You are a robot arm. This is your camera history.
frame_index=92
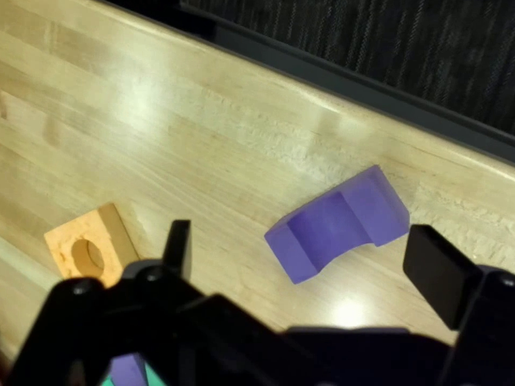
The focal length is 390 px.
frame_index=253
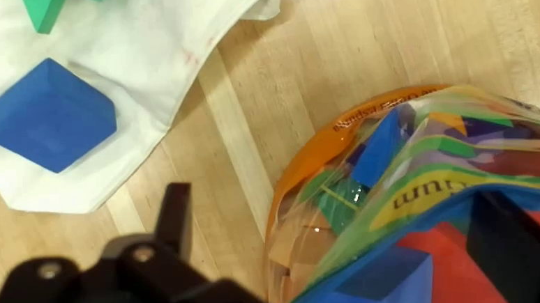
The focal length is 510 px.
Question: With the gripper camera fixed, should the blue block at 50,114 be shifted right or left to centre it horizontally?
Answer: Right.

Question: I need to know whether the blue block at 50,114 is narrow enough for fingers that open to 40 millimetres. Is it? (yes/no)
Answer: No.

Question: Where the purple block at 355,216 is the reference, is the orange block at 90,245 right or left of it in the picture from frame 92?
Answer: Left.

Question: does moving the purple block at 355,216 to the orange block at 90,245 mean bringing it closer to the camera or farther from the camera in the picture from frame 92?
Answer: Farther.

